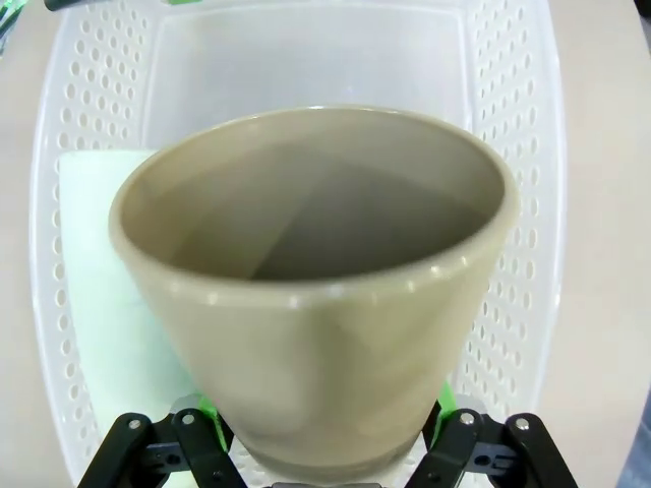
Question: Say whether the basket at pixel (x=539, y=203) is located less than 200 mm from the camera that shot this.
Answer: yes

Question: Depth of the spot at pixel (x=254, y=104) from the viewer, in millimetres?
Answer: 201

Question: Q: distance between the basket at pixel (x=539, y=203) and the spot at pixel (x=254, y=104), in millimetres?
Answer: 161

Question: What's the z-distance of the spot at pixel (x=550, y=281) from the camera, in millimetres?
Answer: 113

